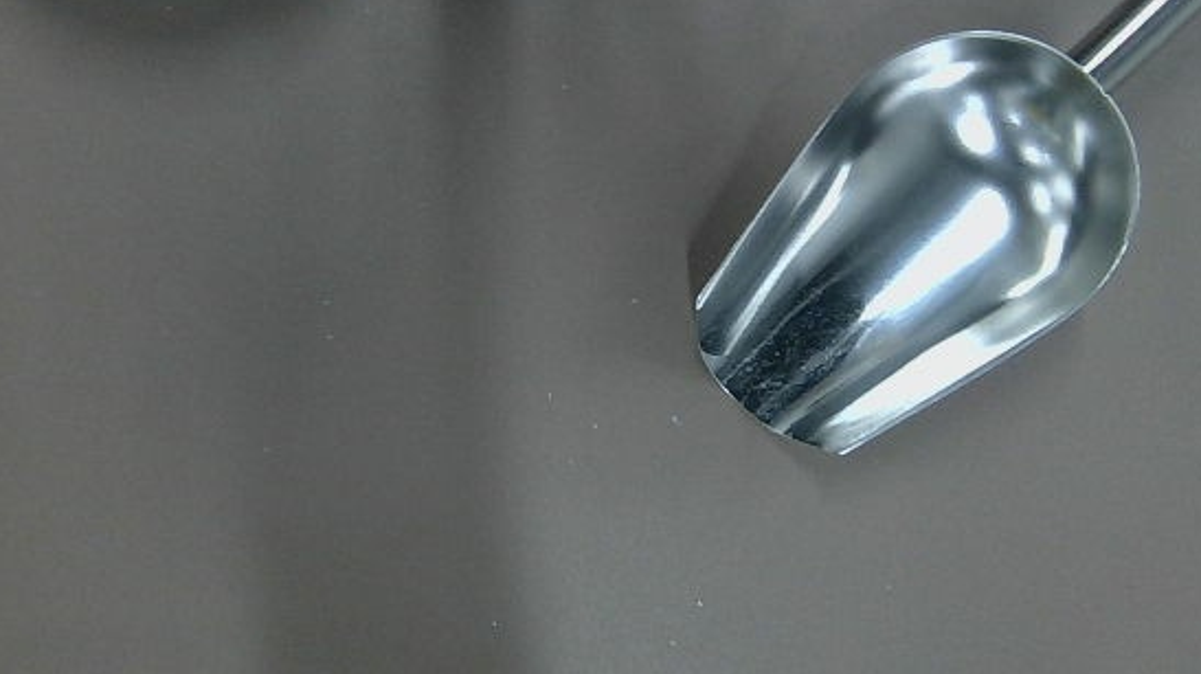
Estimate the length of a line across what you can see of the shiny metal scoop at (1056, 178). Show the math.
Real span: about 8.6 cm
Edge pixels: (962, 33), (1114, 267)
Span in the image = sqrt((1114 - 962)^2 + (267 - 33)^2) = 279 px
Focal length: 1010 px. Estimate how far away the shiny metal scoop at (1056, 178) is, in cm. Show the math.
Depth = focal length * real span / span in the image = 1010 * 8.6 / 279 = 31.1 cm
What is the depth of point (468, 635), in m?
0.347
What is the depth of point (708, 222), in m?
0.350
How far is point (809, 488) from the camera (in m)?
0.350
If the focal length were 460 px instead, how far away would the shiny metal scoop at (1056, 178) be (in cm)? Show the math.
Depth = focal length * real span / span in the image = 460 * 8.6 / 279 = 14.2 cm
